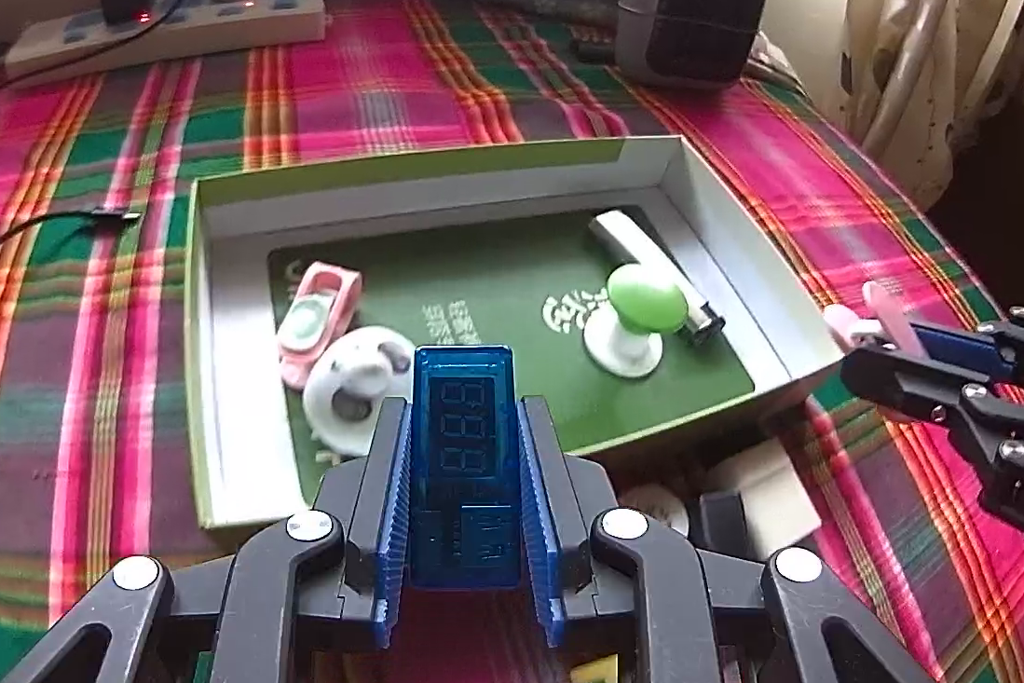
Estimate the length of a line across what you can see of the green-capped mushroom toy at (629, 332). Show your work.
Physical size ≈ 4.4 cm
Edges: (609, 372), (660, 272)
Apparent size = √((660 − 609)² + (372 − 272)²) = 112 px
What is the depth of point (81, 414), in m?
0.18
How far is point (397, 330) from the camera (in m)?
0.22
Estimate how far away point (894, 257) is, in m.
0.31
